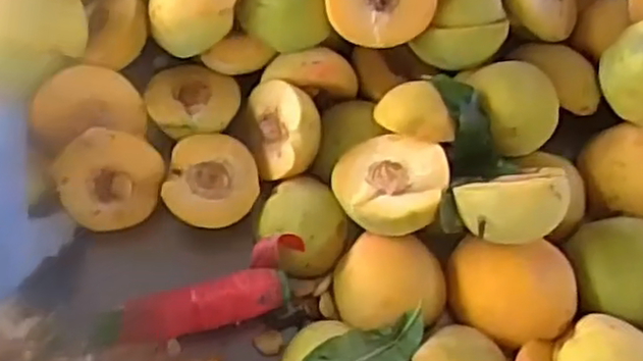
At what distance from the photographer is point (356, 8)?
0.419 metres

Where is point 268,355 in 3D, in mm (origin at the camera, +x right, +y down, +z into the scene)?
(-30, 96, 410)

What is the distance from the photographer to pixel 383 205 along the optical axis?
0.399 metres

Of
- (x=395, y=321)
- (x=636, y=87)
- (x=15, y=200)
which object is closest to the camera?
(x=15, y=200)

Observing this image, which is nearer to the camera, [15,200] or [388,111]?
[15,200]

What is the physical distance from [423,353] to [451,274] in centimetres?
4.5

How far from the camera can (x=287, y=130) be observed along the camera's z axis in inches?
16.71

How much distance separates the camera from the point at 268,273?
0.403m

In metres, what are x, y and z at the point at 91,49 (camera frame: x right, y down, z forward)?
(-0.137, -0.078, 0.425)

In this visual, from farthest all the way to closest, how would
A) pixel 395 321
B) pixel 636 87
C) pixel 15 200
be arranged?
pixel 636 87, pixel 395 321, pixel 15 200

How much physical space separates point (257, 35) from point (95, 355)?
20.4cm

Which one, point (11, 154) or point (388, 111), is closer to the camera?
point (11, 154)

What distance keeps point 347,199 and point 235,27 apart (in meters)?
0.128

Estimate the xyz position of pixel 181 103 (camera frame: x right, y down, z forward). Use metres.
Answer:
(-0.085, -0.047, 0.439)

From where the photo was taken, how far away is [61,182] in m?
0.410

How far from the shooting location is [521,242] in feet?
1.302

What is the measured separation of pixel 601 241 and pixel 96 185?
286 mm

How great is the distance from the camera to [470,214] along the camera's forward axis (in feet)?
1.306

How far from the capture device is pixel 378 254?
0.406 metres

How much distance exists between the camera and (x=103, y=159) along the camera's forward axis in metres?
0.412

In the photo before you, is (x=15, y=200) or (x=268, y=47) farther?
(x=268, y=47)

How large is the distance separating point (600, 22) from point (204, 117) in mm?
263

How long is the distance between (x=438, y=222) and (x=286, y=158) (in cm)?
9.3
